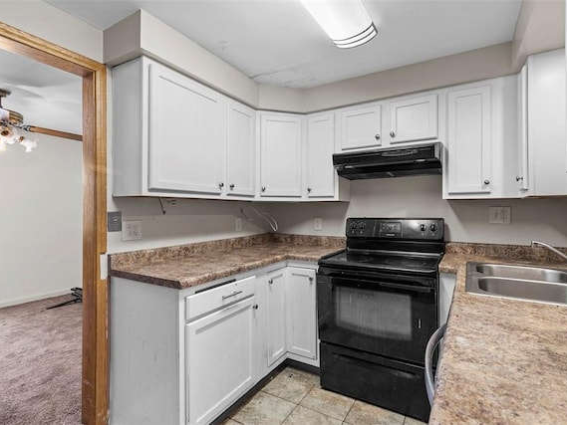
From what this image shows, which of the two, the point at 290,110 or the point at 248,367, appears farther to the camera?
the point at 290,110

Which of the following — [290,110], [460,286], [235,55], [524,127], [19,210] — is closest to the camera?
[460,286]

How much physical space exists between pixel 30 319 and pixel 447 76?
462 cm

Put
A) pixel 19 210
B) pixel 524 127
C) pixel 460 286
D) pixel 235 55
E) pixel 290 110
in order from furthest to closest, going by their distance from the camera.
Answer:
1. pixel 19 210
2. pixel 290 110
3. pixel 235 55
4. pixel 524 127
5. pixel 460 286

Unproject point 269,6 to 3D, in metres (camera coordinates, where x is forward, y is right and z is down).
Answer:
(1.60, -0.07, -1.06)

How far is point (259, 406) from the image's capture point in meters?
1.93

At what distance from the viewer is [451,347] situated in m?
0.72

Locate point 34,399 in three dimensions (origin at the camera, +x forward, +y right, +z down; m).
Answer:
(2.06, -1.59, 1.20)

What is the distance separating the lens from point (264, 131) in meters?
2.58

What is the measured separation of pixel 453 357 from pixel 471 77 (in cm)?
200

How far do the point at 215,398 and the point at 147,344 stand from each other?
0.47 meters

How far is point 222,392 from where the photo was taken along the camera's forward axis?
1.75 metres

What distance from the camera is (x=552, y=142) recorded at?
159 centimetres

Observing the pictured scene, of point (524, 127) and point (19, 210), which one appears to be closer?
point (524, 127)

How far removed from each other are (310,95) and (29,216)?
3931 mm

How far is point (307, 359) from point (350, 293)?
0.66m

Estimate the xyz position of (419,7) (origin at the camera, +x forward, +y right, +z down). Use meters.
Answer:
(1.59, 0.70, -1.06)

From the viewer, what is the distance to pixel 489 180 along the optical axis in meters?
1.97

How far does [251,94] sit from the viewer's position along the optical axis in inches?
97.3

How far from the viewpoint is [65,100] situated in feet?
10.1

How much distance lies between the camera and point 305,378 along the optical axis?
223 centimetres

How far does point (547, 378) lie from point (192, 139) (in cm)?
192

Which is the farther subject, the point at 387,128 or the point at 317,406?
the point at 387,128
